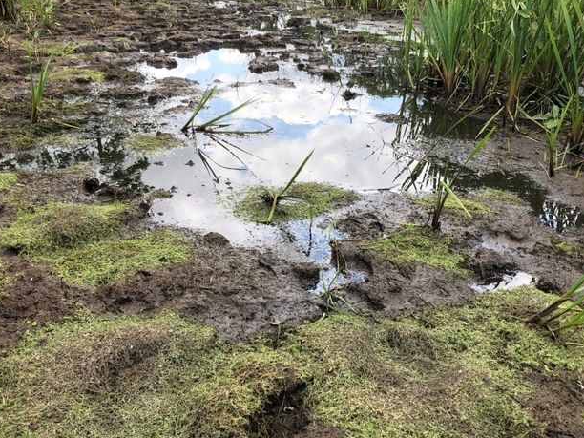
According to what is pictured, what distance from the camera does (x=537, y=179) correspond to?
9.30 ft

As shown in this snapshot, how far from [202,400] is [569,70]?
10.8ft

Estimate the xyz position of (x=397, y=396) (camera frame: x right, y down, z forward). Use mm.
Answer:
(282, 474, 1366)

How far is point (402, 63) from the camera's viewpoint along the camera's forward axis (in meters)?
5.04

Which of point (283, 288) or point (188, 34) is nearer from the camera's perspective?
point (283, 288)

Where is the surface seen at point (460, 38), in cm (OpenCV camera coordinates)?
(121, -130, 370)

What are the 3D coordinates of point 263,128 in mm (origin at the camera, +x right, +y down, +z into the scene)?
(-184, -598, 3429)

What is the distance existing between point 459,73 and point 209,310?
10.2 ft

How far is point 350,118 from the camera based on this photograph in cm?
367

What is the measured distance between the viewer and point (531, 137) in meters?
3.40

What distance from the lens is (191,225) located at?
2.27 meters

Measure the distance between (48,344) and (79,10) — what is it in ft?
21.2

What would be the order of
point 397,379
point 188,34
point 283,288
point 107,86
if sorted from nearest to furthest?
point 397,379 → point 283,288 → point 107,86 → point 188,34

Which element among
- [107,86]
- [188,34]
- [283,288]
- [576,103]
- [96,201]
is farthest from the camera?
[188,34]

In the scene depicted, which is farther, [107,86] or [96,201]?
[107,86]

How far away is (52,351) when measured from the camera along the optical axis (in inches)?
57.6

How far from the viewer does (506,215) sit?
2.44 meters

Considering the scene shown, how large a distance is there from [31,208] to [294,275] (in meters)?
1.22

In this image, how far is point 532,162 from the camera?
3.04 m

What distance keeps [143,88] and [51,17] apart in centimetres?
251

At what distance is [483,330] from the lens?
5.43 feet

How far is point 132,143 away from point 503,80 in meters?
2.68

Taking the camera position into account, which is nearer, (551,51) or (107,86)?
(551,51)
